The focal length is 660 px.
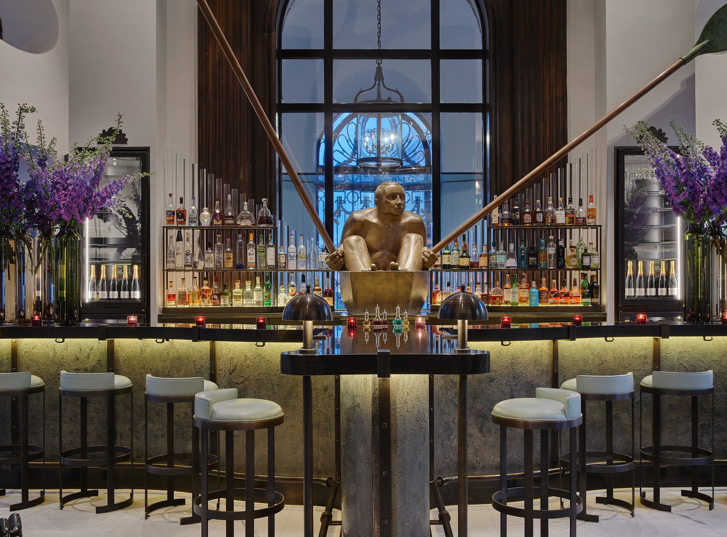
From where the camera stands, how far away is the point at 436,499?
10.8 ft

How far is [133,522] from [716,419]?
390 cm

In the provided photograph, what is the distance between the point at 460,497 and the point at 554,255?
4.17 m

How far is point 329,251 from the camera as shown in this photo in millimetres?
4861

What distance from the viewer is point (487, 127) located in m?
7.25

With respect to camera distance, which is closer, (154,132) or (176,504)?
(176,504)

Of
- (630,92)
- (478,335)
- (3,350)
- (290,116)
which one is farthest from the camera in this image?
(290,116)

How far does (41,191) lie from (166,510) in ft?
7.77

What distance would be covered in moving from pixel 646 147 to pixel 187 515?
454 centimetres

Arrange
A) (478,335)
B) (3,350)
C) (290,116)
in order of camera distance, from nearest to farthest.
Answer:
(478,335)
(3,350)
(290,116)

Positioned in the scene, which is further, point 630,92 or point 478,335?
point 630,92

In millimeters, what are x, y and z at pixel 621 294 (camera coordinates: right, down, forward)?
(2481, 252, 6282)

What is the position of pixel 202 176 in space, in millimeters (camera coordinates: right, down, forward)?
(-1633, -943, 6786)

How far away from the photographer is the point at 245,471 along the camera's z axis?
3.45 metres

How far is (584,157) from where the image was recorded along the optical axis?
654 centimetres

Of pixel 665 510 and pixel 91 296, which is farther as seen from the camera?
pixel 91 296

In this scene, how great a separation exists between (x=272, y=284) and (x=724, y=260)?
3.95 meters

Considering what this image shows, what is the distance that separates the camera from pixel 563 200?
658 centimetres

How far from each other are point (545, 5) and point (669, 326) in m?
4.07

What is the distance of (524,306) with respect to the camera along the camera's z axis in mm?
6305

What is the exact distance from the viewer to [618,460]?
14.1ft

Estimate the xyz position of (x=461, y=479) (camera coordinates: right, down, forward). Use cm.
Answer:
(38, 82, 257)

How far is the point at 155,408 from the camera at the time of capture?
4.57 meters
